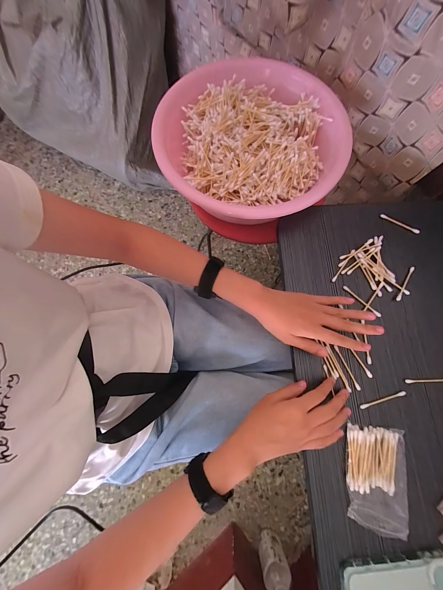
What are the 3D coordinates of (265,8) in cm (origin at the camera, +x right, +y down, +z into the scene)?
(10.1, -66.2, 52.1)

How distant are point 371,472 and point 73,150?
125.1 cm

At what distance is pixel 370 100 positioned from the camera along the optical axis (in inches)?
17.71

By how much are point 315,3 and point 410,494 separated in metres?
0.82

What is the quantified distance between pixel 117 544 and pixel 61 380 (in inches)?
7.52

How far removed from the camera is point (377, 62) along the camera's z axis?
1.308ft

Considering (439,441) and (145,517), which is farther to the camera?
(439,441)

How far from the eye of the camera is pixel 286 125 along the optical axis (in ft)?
1.40

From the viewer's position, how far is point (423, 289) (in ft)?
1.21

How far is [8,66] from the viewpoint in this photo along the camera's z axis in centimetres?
68.5

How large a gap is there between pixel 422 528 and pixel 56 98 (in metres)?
1.29

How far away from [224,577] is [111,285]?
752mm

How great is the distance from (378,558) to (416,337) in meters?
0.29

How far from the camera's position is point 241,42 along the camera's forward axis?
0.64 meters

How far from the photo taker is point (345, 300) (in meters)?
0.34

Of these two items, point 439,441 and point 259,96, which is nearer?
point 439,441

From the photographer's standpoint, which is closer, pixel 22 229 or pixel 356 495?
pixel 22 229

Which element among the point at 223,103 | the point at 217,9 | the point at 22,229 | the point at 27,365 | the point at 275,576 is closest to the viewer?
the point at 22,229

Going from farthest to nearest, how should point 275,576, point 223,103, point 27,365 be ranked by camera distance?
point 275,576, point 223,103, point 27,365

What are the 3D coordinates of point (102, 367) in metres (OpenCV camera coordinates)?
(-0.172, 0.105, 0.326)

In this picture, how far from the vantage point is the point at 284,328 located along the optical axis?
1.052ft

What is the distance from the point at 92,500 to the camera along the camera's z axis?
71.4cm

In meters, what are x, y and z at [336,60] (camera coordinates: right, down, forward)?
(0.245, -0.501, 0.481)
